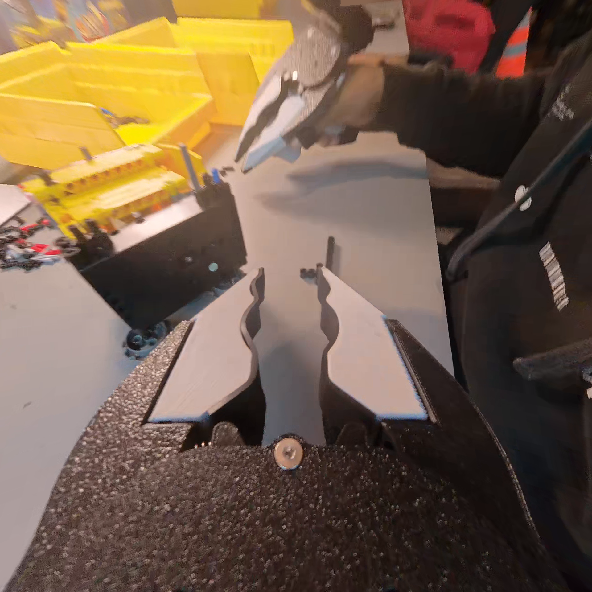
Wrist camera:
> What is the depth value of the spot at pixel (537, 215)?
7.0 inches
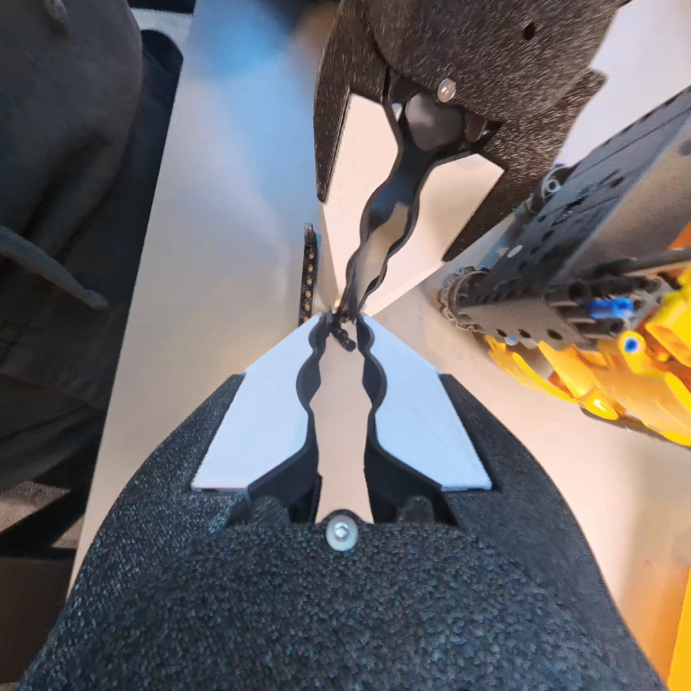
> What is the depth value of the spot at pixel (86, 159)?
5.7 inches
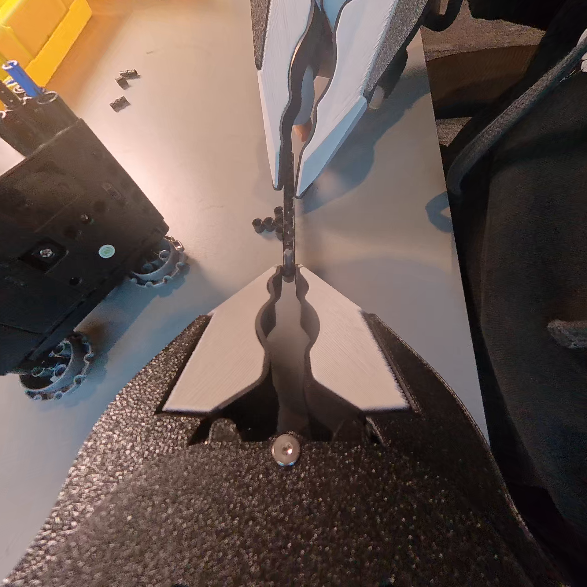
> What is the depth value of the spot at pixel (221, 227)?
7.4 inches
